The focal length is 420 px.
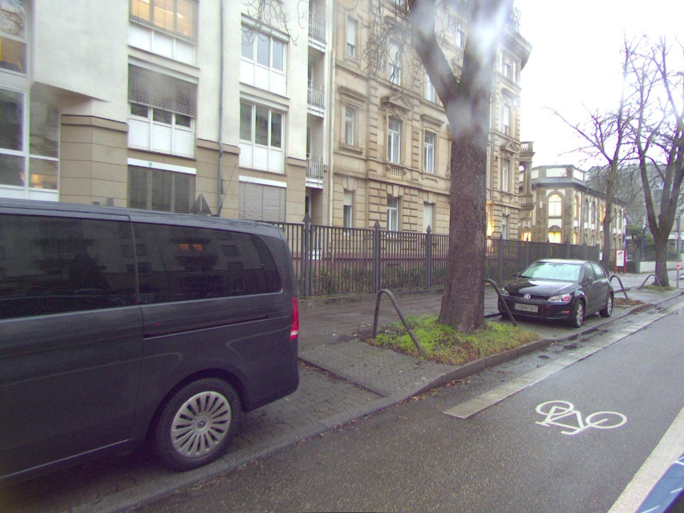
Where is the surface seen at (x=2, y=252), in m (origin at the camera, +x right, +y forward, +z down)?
(-1.90, 2.40, -0.02)

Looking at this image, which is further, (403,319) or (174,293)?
(403,319)

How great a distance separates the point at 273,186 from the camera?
16.5 m

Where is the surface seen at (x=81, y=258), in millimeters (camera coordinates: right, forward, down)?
(-1599, 2629, 10)

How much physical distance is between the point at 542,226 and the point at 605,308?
32.0 metres

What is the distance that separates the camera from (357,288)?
12062mm

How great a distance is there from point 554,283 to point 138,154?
1209cm

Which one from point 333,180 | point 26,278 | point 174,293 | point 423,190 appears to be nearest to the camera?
point 26,278

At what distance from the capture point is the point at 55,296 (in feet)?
8.22

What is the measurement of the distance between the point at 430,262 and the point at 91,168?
1052 centimetres

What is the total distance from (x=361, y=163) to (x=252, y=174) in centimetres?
593

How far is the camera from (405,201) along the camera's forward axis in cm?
2182

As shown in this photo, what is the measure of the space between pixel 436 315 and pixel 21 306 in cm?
711

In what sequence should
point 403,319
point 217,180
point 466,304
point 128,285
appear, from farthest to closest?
1. point 217,180
2. point 403,319
3. point 466,304
4. point 128,285

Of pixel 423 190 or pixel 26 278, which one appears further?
pixel 423 190

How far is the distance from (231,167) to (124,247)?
13.0 meters

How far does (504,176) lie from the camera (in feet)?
97.4

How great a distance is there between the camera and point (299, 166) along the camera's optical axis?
1733 centimetres

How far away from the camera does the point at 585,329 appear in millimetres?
8850

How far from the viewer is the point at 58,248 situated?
2546 millimetres

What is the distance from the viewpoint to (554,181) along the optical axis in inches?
1559

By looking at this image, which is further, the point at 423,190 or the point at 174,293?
the point at 423,190

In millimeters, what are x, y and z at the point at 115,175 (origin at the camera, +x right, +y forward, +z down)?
(-6701, 12633, -2302)
